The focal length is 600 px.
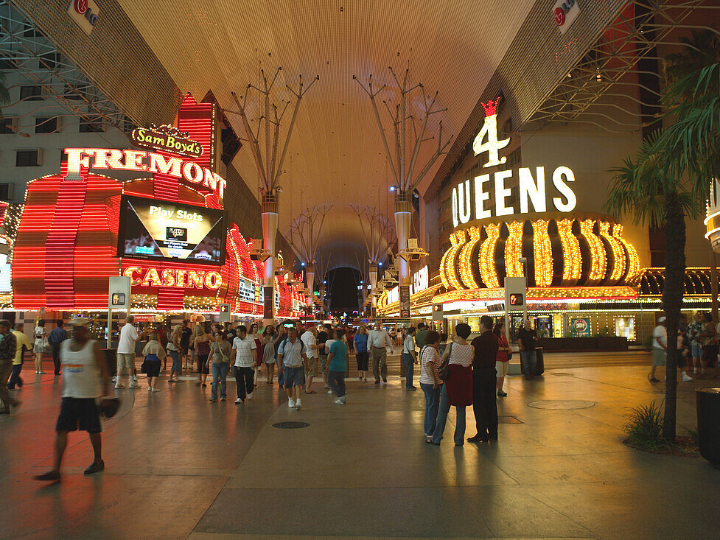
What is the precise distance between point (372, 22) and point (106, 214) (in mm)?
19554

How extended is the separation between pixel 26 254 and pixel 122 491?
2780 cm

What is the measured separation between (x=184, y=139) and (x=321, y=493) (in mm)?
31488

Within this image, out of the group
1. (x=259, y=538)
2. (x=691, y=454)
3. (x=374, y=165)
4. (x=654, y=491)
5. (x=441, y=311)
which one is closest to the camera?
(x=259, y=538)

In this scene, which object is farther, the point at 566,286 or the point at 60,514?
the point at 566,286

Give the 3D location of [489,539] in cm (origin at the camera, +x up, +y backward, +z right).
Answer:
(-209, -466, 100)

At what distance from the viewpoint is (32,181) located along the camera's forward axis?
3020 cm

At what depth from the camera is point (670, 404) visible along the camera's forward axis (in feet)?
25.0

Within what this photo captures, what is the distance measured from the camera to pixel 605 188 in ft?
111

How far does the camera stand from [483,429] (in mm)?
8388

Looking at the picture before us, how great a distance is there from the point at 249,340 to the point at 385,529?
8079 millimetres

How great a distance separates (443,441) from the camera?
28.0ft

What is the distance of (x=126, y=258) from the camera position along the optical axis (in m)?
29.4

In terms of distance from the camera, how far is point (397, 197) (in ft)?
129

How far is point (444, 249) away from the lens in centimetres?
5321

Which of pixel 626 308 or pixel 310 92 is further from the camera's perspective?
pixel 310 92

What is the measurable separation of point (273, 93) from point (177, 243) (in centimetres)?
1762

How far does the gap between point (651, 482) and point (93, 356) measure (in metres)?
6.11

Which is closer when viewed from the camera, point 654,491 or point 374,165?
point 654,491

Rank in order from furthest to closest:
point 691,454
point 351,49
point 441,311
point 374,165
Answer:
point 374,165 > point 351,49 > point 441,311 > point 691,454

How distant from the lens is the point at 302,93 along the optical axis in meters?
40.8

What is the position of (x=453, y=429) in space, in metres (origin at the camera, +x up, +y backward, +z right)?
(-2.53, -9.54, 1.48)

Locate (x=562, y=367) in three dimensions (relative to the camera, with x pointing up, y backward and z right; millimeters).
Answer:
(-3387, -20850, 7005)
